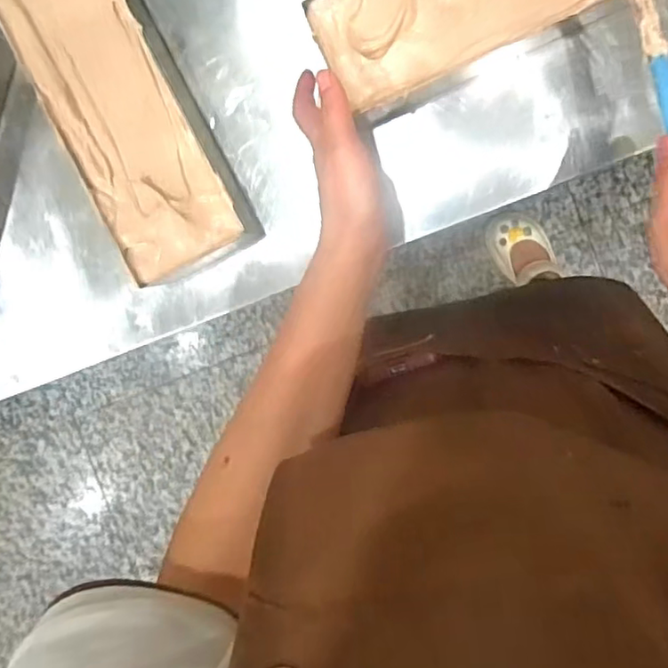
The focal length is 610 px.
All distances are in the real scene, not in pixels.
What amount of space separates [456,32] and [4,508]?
1.544 metres

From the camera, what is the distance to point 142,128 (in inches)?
18.81

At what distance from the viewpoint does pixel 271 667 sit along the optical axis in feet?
0.729

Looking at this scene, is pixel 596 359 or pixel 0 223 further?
pixel 0 223

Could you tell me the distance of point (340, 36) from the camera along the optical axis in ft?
1.499

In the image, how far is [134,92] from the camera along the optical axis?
18.60 inches

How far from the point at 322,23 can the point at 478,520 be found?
0.391 meters

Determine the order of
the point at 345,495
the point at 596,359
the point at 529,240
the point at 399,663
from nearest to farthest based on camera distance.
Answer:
1. the point at 399,663
2. the point at 345,495
3. the point at 596,359
4. the point at 529,240

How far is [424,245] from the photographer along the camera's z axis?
4.278 ft

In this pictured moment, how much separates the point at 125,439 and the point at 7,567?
43.9 centimetres

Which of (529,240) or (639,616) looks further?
(529,240)

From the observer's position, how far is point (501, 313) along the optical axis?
513 millimetres

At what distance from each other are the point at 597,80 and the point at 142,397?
121.5 centimetres

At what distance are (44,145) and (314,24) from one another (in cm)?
27.9

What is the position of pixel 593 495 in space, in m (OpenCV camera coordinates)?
(0.110, 0.066, 0.262)

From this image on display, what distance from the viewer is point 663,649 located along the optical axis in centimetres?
19.9

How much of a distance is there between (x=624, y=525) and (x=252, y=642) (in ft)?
0.490

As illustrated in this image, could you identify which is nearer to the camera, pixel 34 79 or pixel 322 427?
pixel 322 427

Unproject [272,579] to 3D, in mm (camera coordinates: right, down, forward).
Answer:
(-23, 93, 251)

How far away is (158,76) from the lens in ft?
1.547

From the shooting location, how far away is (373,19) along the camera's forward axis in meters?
0.445

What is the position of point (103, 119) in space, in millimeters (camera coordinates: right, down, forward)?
(-186, -177, 482)

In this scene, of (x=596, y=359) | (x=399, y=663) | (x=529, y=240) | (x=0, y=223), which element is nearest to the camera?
(x=399, y=663)
